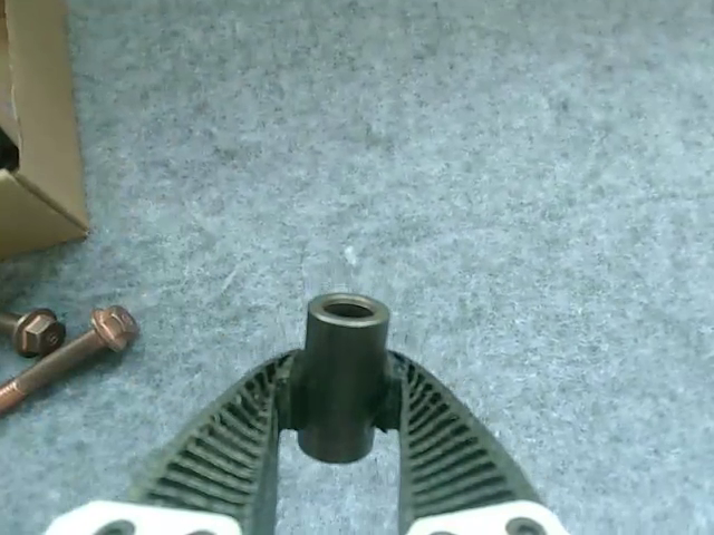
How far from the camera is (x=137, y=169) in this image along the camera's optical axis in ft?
0.785

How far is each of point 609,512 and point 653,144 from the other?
0.542 ft

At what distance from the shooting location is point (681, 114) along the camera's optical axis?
246mm

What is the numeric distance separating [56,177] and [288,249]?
99mm

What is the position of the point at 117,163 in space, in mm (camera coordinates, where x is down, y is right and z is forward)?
(-50, -120, 241)

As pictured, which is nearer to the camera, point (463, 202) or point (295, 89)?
point (463, 202)

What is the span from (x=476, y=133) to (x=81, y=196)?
0.186m

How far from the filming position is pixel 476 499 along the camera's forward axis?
0.080 m

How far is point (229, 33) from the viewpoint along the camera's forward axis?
267 mm

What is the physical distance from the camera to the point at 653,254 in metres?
0.221

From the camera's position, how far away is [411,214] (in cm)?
22.9

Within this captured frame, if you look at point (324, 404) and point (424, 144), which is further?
point (424, 144)

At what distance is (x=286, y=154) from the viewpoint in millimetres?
241

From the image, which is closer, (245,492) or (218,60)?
(245,492)

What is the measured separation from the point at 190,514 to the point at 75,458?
0.156 m

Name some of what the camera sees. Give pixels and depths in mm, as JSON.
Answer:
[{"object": "dark cylindrical metal sleeve", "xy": [344, 369], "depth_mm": 104}]

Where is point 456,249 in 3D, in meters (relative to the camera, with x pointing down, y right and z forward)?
(-0.008, 0.039, 0.223)

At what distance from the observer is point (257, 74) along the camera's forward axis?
0.258 meters
